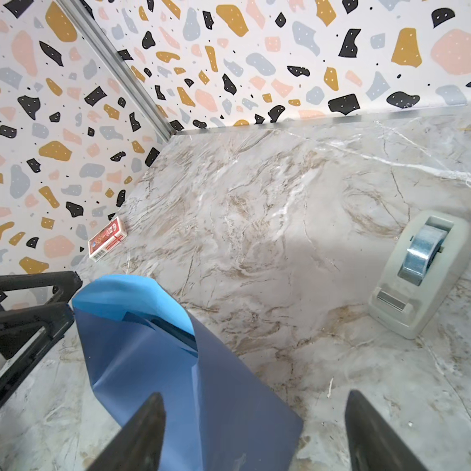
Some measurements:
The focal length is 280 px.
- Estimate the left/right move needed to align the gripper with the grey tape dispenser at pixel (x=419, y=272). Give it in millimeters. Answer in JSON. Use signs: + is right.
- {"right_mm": 159}
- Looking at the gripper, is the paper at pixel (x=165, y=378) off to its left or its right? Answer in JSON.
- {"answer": "left"}
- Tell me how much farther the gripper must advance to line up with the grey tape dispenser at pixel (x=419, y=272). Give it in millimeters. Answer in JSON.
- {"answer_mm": 163}
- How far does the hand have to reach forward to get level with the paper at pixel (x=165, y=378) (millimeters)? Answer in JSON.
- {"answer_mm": 97}
